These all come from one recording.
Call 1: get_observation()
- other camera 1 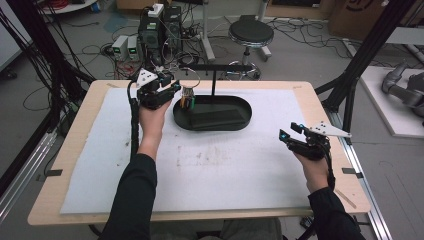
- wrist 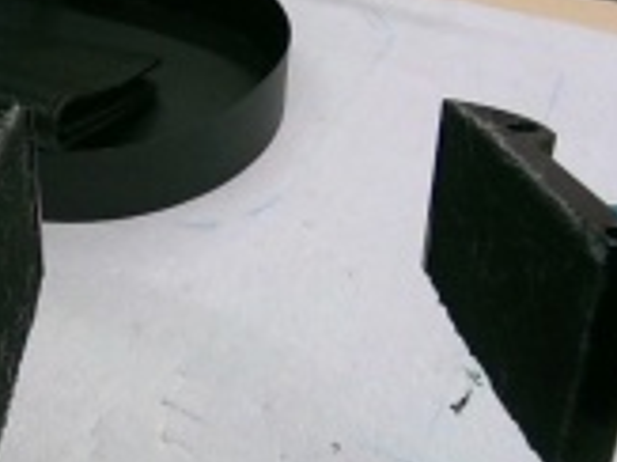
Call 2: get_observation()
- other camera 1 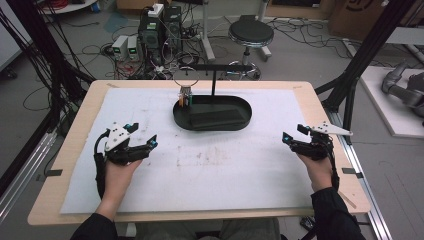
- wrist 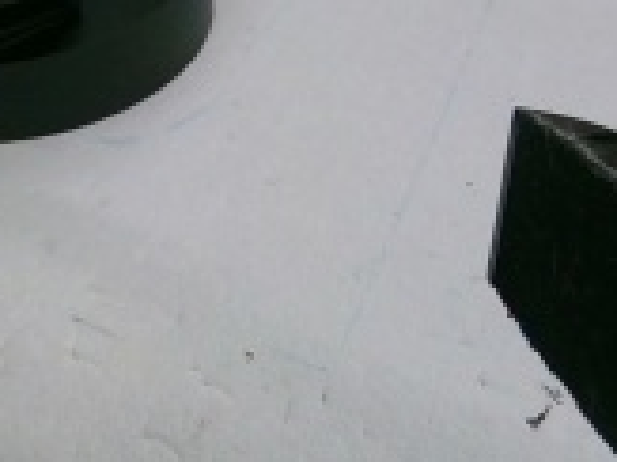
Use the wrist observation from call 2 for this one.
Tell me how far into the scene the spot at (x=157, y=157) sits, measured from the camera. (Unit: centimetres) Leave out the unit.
25.2
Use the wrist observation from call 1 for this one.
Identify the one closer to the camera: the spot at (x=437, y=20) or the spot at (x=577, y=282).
spot at (x=577, y=282)
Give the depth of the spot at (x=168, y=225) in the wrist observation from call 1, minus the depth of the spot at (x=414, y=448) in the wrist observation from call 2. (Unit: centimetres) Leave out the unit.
8.0
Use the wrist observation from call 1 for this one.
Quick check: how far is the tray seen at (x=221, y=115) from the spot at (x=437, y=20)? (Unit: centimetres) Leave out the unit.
15.7
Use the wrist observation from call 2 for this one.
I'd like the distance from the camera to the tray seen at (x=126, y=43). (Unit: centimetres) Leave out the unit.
25.0
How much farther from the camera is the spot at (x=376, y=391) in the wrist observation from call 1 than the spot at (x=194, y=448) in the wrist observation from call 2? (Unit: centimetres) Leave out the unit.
4.3
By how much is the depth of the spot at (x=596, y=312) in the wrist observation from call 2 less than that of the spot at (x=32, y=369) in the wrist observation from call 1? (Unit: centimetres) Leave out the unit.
12.1
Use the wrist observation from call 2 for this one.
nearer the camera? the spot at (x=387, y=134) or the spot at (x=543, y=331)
spot at (x=543, y=331)
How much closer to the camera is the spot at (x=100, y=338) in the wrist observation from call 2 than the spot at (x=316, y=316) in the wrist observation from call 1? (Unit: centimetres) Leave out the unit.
4.2
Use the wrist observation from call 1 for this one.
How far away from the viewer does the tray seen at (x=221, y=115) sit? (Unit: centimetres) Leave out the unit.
26.7
